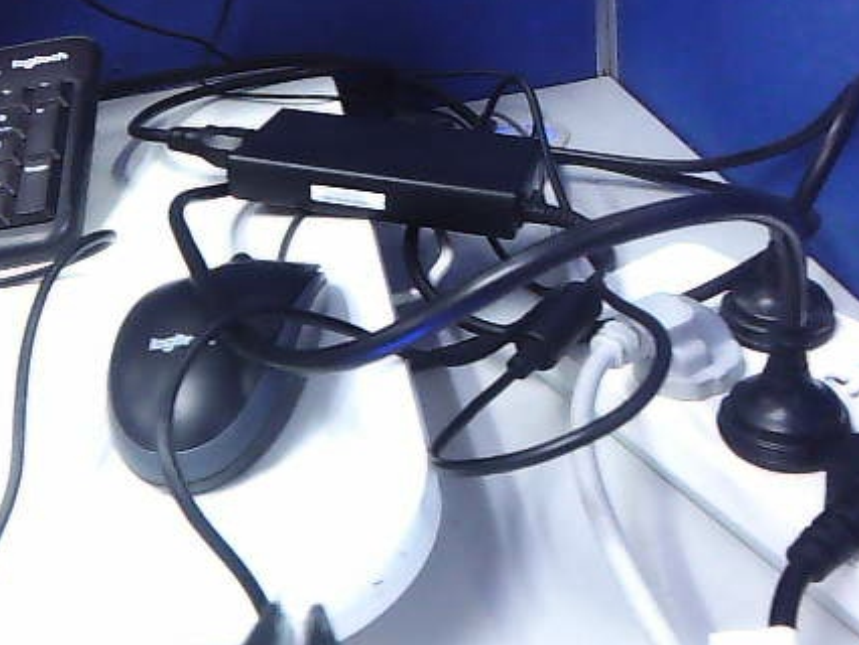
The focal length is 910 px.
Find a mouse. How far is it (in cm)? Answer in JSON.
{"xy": [234, 404], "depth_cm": 26.5}
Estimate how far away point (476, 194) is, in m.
0.387
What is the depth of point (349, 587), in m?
0.234
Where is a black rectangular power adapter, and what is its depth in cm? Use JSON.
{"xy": [432, 176], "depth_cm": 39.5}
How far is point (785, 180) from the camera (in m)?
0.442
